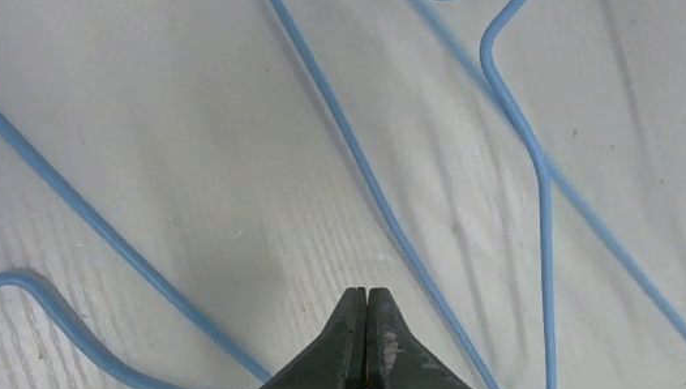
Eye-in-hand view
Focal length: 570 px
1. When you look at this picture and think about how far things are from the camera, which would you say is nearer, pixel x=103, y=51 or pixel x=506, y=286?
Pixel x=103, y=51
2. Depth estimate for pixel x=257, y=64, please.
About 19.8 cm
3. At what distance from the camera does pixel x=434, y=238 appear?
About 21.4 cm
